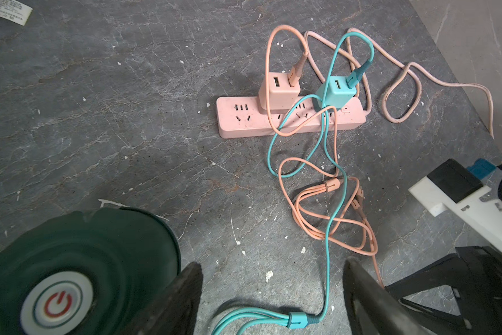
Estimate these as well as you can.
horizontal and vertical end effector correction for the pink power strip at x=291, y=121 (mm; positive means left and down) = -27, -18
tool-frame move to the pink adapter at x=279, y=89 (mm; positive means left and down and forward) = -8, -61, 163
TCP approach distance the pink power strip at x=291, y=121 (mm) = 197
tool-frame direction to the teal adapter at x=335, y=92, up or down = up
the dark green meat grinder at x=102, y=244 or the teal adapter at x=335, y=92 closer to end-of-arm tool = dark green meat grinder
